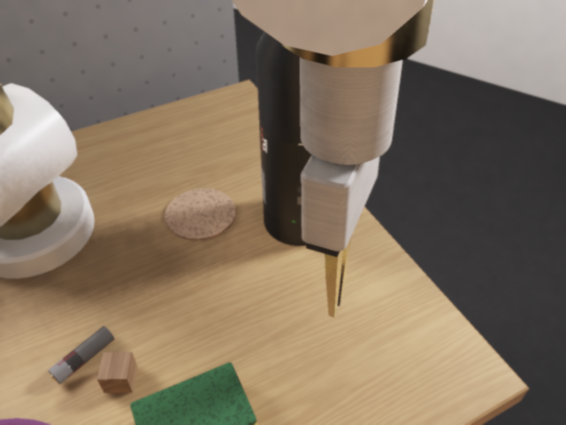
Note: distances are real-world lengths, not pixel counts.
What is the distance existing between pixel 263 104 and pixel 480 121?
6.205 feet

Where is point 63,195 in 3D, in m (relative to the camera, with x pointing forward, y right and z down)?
(0.662, -0.267, -0.021)

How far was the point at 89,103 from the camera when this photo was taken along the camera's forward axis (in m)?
0.872

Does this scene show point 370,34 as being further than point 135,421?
No

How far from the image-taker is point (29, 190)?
56.7 centimetres

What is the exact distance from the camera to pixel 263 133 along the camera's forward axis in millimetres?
558

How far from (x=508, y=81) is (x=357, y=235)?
2012mm

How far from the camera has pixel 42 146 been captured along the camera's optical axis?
22.21 inches

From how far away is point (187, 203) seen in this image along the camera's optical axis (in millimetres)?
695

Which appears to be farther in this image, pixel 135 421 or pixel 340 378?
pixel 340 378

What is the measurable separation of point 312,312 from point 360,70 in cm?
34.7

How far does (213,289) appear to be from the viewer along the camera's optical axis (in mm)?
604

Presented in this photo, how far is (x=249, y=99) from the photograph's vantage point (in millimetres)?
863

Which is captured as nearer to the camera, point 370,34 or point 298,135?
point 370,34

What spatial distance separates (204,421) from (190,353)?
97 mm

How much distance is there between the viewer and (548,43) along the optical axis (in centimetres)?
217.9

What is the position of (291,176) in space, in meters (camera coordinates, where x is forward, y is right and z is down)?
(0.570, 0.009, -0.038)
